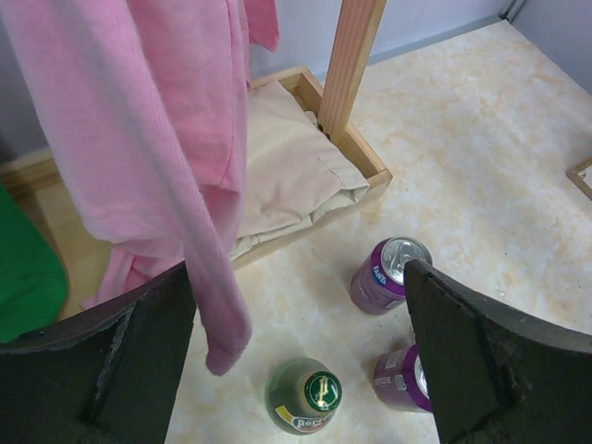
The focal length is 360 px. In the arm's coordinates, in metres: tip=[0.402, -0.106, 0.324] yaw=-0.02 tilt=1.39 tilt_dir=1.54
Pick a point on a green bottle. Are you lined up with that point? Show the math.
Green bottle: at (302, 392)
Going straight down, the gripper lands at: (287, 369)
Error right in the picture ≈ 0.007 m
Error up in the picture ≈ -0.038 m
Picture right, in the arm's axes = (cos(yaw), sin(yaw)) = (cos(-0.02), sin(-0.02)) = (1.000, -0.020)
Picture up, in the arm's axes = (-sin(yaw), cos(yaw)) = (0.020, 1.000)
Move = error right * picture right + error up * picture up = 0.007 * (1.000, -0.020) + (-0.038) * (0.020, 1.000) = (0.006, -0.038) m
Target = tip + move = (0.402, -0.106) + (0.006, -0.038) = (0.408, -0.144) m
Distance to move = sqrt(0.006^2 + (-0.038)^2) = 0.038 m
Lined up (within 0.02 m)? 0.038 >= 0.02, so no
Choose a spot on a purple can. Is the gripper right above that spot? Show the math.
Purple can: at (400, 378)
Going straight down, the gripper lands at: (287, 369)
Error right in the picture ≈ 0.103 m
Error up in the picture ≈ -0.018 m
Picture right, in the arm's axes = (cos(yaw), sin(yaw)) = (cos(-0.02), sin(-0.02)) = (1.000, -0.020)
Picture up, in the arm's axes = (-sin(yaw), cos(yaw)) = (0.020, 1.000)
Move = error right * picture right + error up * picture up = 0.103 * (1.000, -0.020) + (-0.018) * (0.020, 1.000) = (0.103, -0.020) m
Target = tip + move = (0.402, -0.106) + (0.103, -0.020) = (0.505, -0.126) m
Distance to move = sqrt(0.103^2 + (-0.020)^2) = 0.105 m
Lined up (within 0.02 m)? 0.105 >= 0.02, so no
